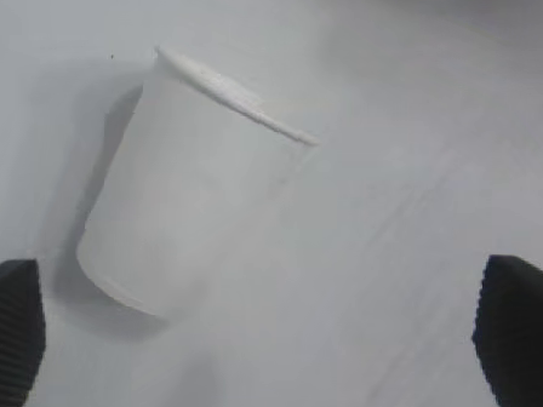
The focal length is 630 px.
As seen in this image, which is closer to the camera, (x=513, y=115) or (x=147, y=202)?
(x=147, y=202)

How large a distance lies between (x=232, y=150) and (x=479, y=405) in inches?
6.11

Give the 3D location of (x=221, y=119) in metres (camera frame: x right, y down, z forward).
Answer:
(-0.014, -0.024, 0.173)

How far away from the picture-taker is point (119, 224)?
0.630 feet

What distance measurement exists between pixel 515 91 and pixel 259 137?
0.128 m

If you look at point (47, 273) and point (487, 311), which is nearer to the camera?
point (487, 311)

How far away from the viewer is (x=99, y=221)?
200 mm

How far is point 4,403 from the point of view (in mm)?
109

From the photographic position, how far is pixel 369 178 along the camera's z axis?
25.2 centimetres

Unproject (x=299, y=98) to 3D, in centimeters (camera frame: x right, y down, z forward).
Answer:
(1.1, -4.2, 25.0)

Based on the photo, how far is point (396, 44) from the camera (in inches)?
9.83

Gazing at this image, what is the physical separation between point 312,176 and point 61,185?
0.100m

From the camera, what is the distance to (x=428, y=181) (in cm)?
25.3

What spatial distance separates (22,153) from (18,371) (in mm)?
154

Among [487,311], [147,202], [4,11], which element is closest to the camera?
[487,311]

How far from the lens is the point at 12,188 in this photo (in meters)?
0.250

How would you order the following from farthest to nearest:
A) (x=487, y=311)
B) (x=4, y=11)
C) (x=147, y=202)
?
(x=4, y=11) > (x=147, y=202) > (x=487, y=311)

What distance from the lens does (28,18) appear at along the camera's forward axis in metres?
0.246

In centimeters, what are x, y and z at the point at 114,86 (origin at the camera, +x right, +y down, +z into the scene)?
(-6.3, -4.7, 24.8)

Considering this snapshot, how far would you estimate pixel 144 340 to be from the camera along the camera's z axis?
0.836 feet

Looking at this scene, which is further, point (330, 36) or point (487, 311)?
point (330, 36)

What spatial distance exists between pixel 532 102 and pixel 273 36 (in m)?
0.108
